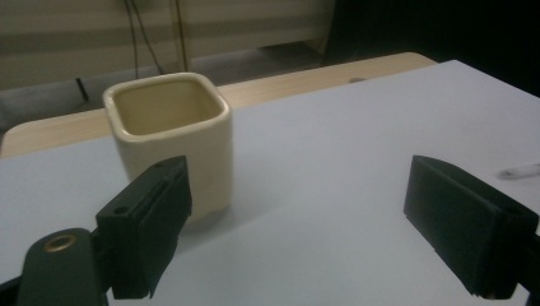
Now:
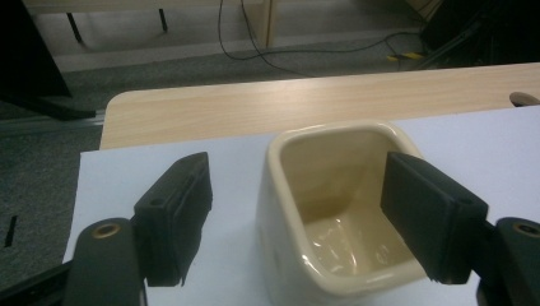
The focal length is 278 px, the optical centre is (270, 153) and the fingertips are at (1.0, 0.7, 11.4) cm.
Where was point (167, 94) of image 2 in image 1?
[64, 120]
